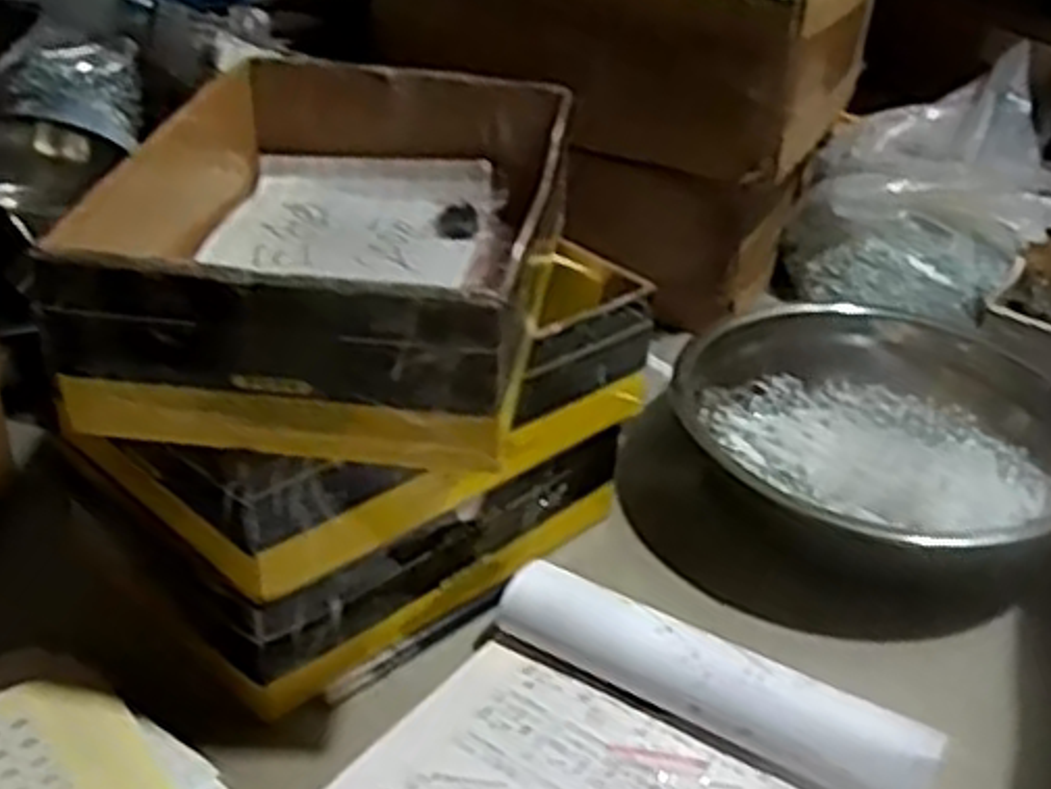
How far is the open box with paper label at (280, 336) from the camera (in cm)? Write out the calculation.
Endpoints: (35, 251), (553, 251)
Actual size ≈ 23.2 cm
Apparent size = 553 - 35 = 518 px
Focal length ≈ 1190 px
Depth = focal length * actual size / apparent size = 1190 * 23.2 / 518 = 53.3 cm
